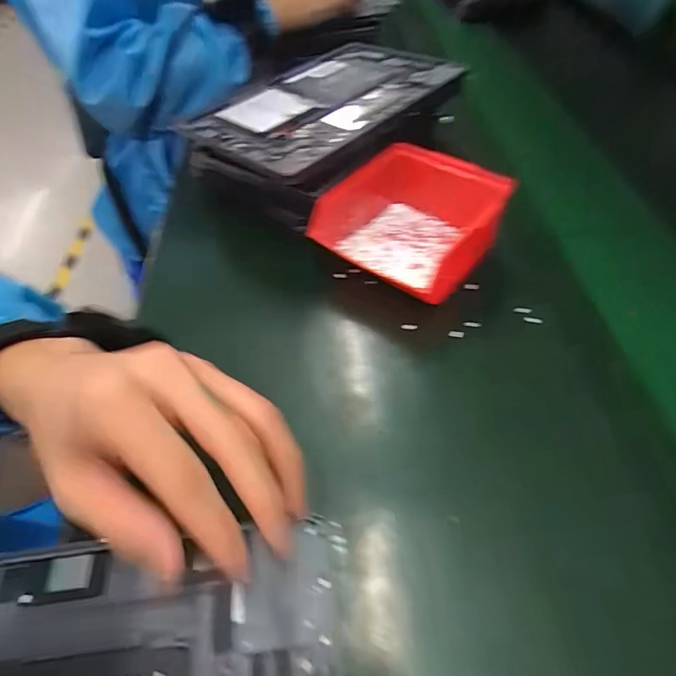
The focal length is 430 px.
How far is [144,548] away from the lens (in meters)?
0.164

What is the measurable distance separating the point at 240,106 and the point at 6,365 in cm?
34.7

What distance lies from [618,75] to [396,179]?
0.975m

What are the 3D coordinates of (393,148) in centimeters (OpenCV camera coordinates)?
(5.2, -17.8, 40.7)

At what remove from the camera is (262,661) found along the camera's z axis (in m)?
0.178

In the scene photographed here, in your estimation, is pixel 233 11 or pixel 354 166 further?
pixel 233 11

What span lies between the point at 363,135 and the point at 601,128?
3.653 ft

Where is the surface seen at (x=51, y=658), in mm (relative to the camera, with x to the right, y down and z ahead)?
(-122, 136, 184)

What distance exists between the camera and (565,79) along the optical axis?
99.6 centimetres

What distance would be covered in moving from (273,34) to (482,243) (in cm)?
44.0

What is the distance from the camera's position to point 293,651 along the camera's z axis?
0.179m

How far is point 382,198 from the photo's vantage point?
1.423 ft

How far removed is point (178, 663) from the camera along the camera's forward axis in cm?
18.0

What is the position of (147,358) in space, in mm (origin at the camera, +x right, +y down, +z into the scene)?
(-84, 9, 191)

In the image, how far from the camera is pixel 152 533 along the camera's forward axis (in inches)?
6.51

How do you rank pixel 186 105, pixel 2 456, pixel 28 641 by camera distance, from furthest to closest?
pixel 2 456, pixel 186 105, pixel 28 641

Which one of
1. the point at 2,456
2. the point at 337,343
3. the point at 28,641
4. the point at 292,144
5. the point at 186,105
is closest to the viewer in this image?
the point at 28,641

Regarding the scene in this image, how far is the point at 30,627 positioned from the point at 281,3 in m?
0.705

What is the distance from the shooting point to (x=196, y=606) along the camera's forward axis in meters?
0.192

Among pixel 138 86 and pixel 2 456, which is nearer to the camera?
pixel 138 86

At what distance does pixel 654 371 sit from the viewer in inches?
18.75

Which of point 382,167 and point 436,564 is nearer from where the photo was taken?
point 382,167

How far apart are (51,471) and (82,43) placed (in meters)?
0.530
